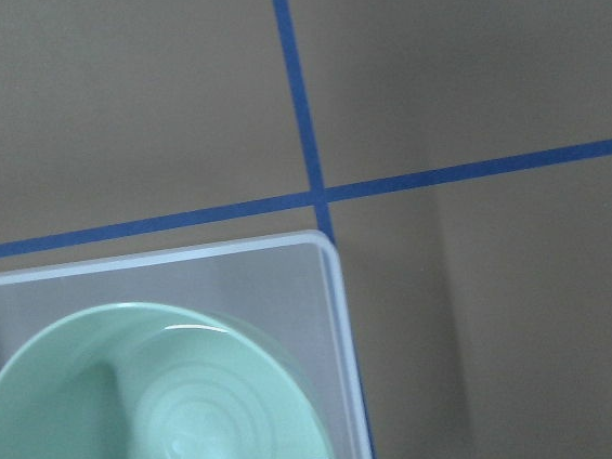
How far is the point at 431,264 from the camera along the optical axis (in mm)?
345

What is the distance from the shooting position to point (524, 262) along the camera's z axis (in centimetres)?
34.0

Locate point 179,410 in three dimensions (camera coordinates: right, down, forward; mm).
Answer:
(-54, 78, 216)

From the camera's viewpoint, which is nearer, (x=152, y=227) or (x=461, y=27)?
(x=461, y=27)

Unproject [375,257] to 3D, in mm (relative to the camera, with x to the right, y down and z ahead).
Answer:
(48, 19, 347)

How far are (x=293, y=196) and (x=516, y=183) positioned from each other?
5.84 inches

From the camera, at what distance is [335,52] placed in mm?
334

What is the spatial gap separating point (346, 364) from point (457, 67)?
21.5 centimetres

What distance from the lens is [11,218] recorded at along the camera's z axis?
365 millimetres

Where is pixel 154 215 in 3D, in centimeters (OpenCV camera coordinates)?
(-10.8, -1.0, 35.6)

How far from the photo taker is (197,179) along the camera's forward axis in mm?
351

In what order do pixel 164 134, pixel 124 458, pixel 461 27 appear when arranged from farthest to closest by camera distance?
pixel 164 134 → pixel 461 27 → pixel 124 458

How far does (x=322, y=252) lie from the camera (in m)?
0.35

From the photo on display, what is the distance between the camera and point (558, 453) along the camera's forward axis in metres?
0.35

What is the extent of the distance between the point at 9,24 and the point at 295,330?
0.971 ft

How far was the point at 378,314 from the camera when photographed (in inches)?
13.83

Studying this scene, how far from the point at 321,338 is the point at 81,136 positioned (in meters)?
0.22

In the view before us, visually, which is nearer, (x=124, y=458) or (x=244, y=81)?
(x=124, y=458)

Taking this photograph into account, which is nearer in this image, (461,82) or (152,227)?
(461,82)

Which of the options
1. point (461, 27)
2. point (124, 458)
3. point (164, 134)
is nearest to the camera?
point (124, 458)

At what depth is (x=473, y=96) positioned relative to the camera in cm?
33.0

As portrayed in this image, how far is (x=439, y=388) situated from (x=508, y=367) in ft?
0.16

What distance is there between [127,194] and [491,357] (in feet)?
0.91
